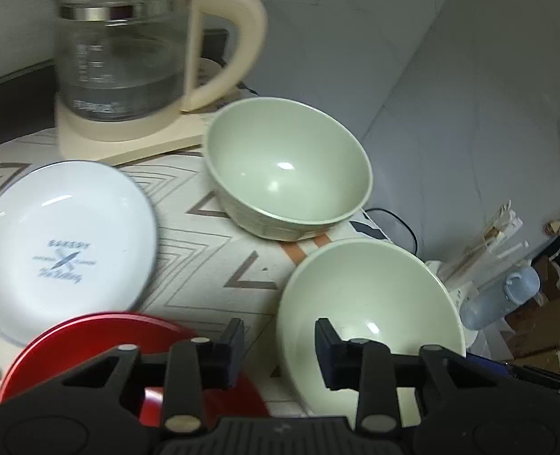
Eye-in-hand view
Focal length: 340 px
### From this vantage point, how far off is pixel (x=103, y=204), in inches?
10.6

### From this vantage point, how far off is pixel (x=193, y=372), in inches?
3.1

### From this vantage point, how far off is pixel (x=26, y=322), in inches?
7.9

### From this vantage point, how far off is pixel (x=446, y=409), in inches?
2.3

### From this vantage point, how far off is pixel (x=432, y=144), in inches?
32.1

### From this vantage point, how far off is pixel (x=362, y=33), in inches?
23.9

